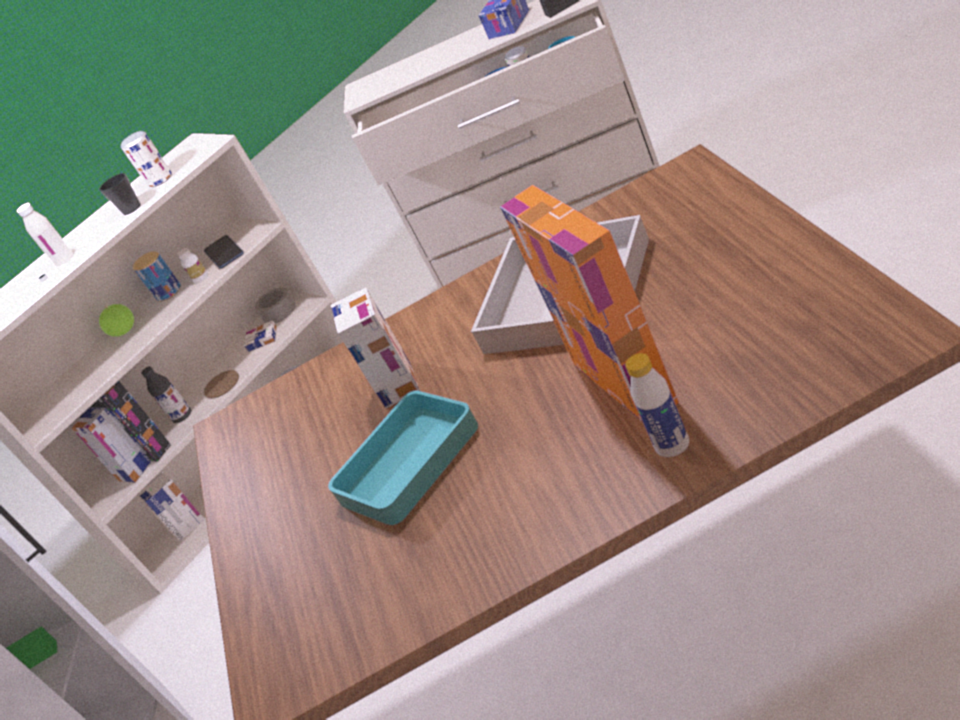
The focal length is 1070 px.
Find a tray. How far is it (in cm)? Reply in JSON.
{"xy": [403, 456], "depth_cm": 160.8}
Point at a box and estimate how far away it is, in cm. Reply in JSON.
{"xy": [374, 347], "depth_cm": 165.6}
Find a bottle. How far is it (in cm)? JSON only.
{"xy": [656, 407], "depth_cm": 133.8}
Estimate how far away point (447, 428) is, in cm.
161.6
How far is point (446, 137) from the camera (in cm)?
246.9
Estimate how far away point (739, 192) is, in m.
1.775
